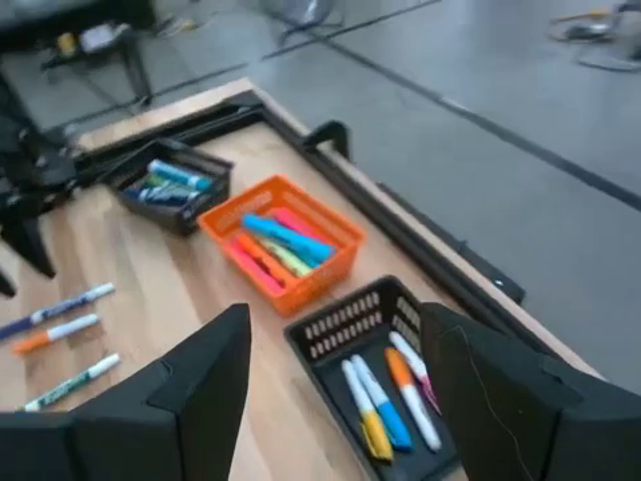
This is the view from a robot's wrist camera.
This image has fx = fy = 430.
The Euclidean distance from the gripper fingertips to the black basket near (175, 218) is 0.429 meters.
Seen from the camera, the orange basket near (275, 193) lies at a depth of 0.517 meters.
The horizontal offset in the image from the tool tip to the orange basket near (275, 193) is 0.033 meters left.
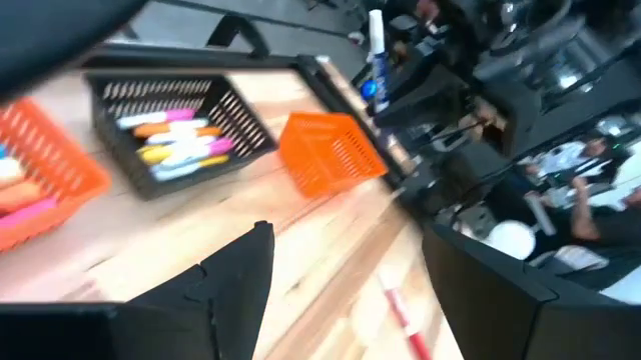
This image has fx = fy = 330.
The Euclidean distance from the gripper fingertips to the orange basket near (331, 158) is 0.418 meters.
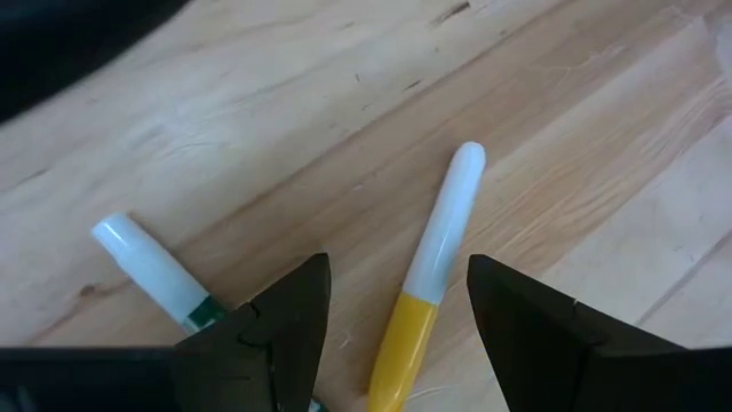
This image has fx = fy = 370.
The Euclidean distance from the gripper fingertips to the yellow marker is 0.007 meters.
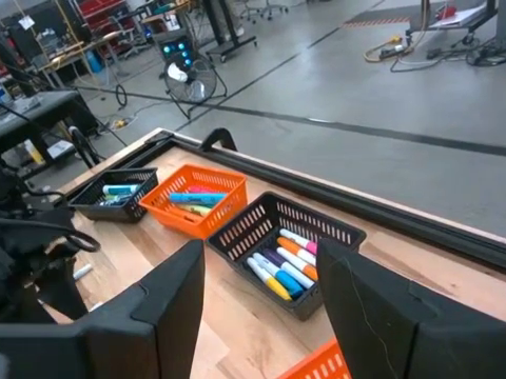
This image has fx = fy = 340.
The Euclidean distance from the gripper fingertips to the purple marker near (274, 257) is 0.318 meters.
